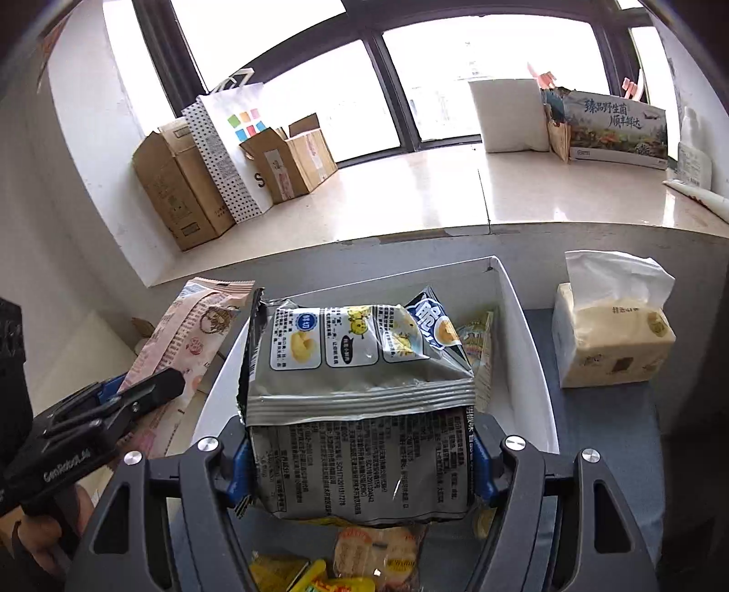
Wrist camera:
1. Need depth of the spot at (297, 525) from the camera. In cm, please.
22.8 cm
2. From where the camera sits, does the spot at (305, 334) lie nearer than the spot at (183, 256)? Answer yes or no.
Yes
3. depth of the spot at (305, 541)
In cm, please.
21.3 cm
4. I'd like the distance from the camera to the spot at (597, 311). In cm, please.
19.9 cm
5. I'd like to know the distance between the spot at (305, 541) and the spot at (591, 403). In cm, please.
33.0 cm
6. I'd like the distance from the camera to the spot at (572, 297). In cm, please.
21.3 cm
